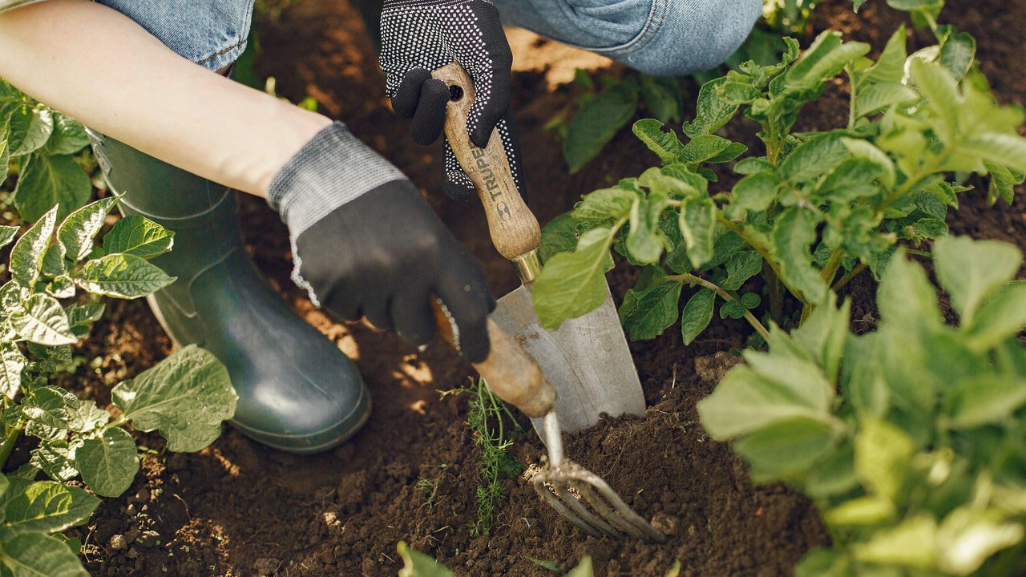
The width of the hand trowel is 81 millimetres.
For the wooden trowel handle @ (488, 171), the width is 28 millimetres.
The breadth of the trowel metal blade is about 96 millimetres.
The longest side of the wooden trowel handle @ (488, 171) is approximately 136 millimetres.
